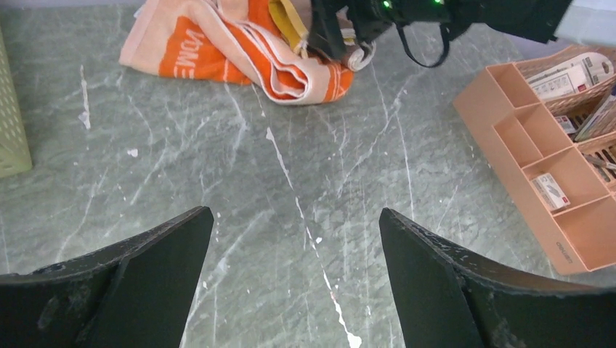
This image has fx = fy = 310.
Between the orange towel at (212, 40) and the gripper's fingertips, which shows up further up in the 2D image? In the 2D image, the orange towel at (212, 40) appears further up.
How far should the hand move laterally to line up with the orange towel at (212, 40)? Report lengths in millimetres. 138 mm left or so.
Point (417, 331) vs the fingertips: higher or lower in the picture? Point (417, 331) is lower in the picture.
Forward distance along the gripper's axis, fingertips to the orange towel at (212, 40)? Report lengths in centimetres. The orange towel at (212, 40): 36.6 cm.
